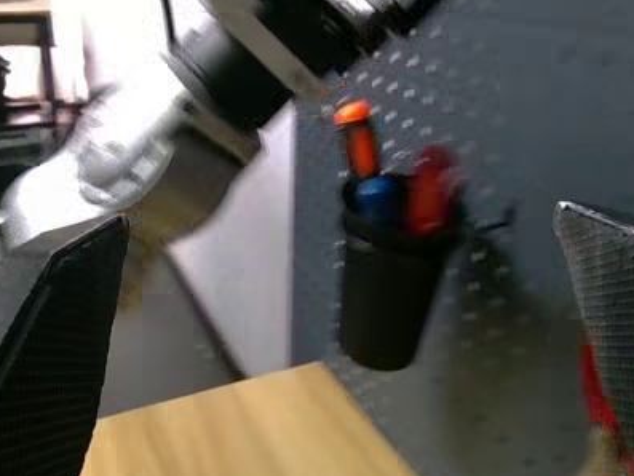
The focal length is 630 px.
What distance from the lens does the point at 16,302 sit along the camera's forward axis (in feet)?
0.222

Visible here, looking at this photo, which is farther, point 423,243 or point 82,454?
point 423,243

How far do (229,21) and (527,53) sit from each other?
8.48 inches

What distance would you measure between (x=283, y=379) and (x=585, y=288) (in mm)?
603

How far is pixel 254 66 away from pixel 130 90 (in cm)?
5.0

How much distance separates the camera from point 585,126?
0.341 metres

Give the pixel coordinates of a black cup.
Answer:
(390, 289)

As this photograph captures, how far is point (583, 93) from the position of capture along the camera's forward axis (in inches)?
13.20

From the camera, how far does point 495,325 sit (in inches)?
17.66

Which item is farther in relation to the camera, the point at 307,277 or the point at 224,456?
the point at 307,277

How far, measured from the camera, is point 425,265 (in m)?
0.379

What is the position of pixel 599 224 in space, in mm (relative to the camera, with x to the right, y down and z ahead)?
(41, -2, 94)

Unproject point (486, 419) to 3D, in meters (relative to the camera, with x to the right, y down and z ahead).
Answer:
(0.127, 0.136, 0.490)

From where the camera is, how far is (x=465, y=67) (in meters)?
0.412

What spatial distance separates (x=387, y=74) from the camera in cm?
49.3

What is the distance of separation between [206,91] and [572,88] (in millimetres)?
212

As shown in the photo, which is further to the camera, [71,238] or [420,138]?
[420,138]

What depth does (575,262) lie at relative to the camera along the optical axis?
0.337ft
